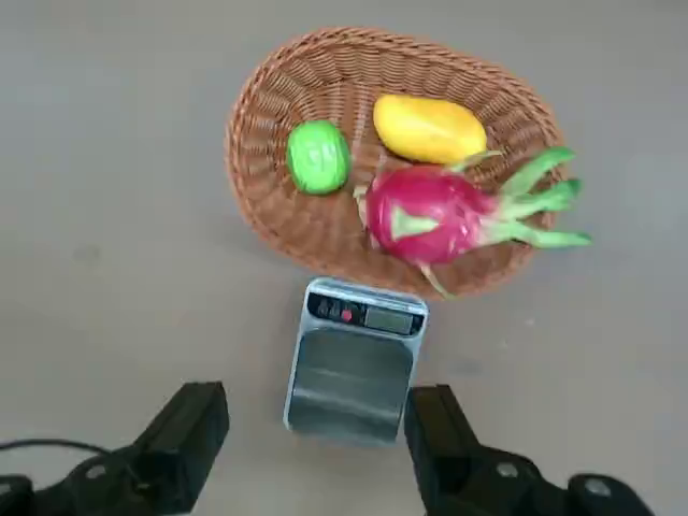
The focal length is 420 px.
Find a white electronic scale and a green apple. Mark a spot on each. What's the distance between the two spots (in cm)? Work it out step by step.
White electronic scale: at (355, 363), depth ≈ 50.7 cm
Green apple: at (318, 156), depth ≈ 40.7 cm
Gap in the image plane ≈ 23.0 cm
Depth gap = 50.7 - 40.7 = 10.0 cm
Straight-line distance = √(gap in the image plane² + depth gap²) = √(23.0² + 10.0²) = 25.1 cm
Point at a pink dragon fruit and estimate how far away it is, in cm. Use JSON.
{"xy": [429, 215], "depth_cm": 37.0}
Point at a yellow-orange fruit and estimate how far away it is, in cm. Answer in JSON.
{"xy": [427, 129], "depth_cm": 41.0}
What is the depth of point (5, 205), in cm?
50.9
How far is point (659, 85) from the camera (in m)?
0.461
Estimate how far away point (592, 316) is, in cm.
51.1
